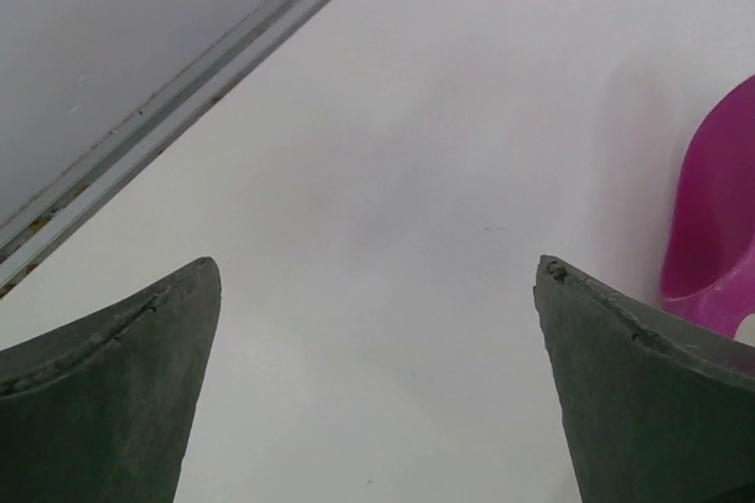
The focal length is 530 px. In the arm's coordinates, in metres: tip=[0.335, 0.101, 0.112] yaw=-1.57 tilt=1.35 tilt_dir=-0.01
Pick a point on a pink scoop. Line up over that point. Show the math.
Pink scoop: pixel (739, 258)
Where the gripper would land: (366, 349)
Error right in the picture ≈ 0.149 m
Error up in the picture ≈ 0.027 m
Picture right, in the arm's axes = (cos(yaw), sin(yaw)) = (cos(-1.57), sin(-1.57)) = (0.001, -1.000)
Picture up, in the arm's axes = (-sin(yaw), cos(yaw)) = (1.000, 0.001)
Move = error right × picture right + error up × picture up = 0.149 × (0.001, -1.000) + 0.027 × (1.000, 0.001) = (0.027, -0.149) m
New position = tip + move = (0.335, 0.101) + (0.027, -0.149) = (0.362, -0.048) m
Distance to move = √(0.027² + (-0.149)²) = 0.151 m
Already lined up (within 0.02 m)? 0.151 ≥ 0.02, so no
